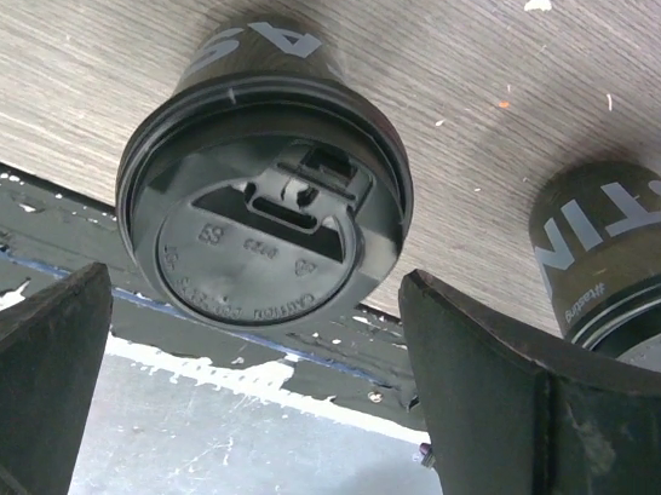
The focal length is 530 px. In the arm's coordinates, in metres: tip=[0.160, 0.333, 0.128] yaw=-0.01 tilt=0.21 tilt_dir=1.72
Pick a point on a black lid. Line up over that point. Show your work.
Black lid: at (265, 197)
Spot straight below the gripper: (255, 257)
Offset right in the picture ≈ 0.003 m
Offset up in the picture ≈ 0.022 m
Picture right, in the arm's axes = (cos(yaw), sin(yaw)) = (cos(-0.01), sin(-0.01)) = (1.000, -0.010)
Picture up, in the arm's axes = (-sin(yaw), cos(yaw)) = (0.010, 1.000)
Move = offset right × picture right + offset up × picture up = 0.003 × (1.000, -0.010) + 0.022 × (0.010, 1.000) = (0.003, 0.022) m
Goal = tip + move = (0.160, 0.333) + (0.003, 0.022) = (0.163, 0.355) m
Length of the move = √(0.003² + 0.022²) = 0.022 m
Already lined up (within 0.02 m)? 0.022 ≥ 0.02, so no
